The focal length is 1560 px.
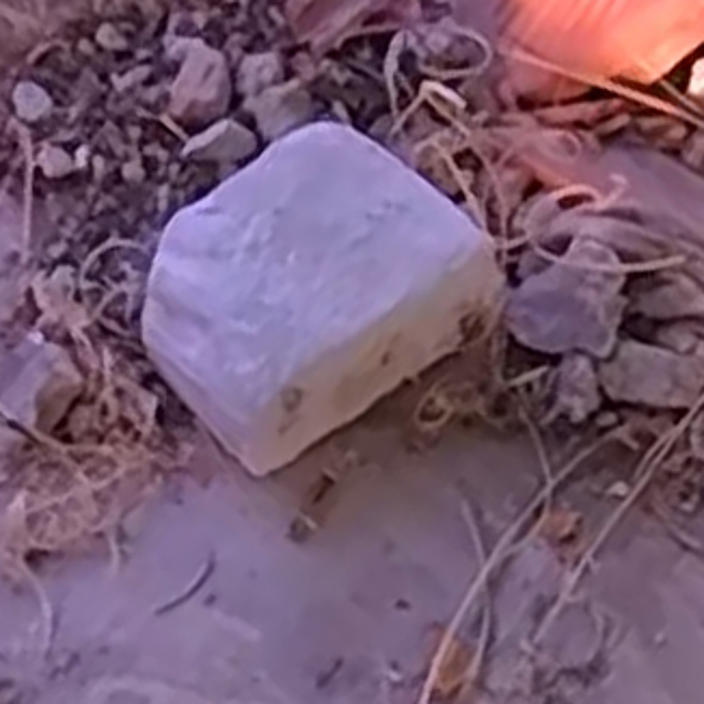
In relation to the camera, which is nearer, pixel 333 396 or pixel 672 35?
pixel 333 396

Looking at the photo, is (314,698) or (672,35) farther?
(672,35)

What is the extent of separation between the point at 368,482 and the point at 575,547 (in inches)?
6.08

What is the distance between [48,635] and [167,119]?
1.549 ft

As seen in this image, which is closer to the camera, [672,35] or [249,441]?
[249,441]

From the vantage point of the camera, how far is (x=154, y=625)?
1.060 metres

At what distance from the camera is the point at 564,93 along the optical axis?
1.324 meters

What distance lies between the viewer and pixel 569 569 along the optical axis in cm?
108.9

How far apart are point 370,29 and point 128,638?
0.595 metres

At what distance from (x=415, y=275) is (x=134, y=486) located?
0.831 ft

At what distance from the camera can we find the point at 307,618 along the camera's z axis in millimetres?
1065

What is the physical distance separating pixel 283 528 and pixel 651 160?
446 mm

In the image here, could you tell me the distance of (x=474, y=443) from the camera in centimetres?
115.2

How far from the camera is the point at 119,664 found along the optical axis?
1.042 metres

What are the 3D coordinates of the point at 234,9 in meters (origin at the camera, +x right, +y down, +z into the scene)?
(-0.105, -0.305, 1.393)

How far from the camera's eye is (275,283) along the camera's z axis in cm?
111.8

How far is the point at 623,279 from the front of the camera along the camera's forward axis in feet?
3.847

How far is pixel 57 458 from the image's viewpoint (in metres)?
1.122

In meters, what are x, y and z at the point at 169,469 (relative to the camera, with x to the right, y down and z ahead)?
(-0.134, 0.086, 1.131)

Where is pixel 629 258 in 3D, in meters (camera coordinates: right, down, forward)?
(0.206, -0.070, 1.169)

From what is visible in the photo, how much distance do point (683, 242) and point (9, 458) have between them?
535 millimetres
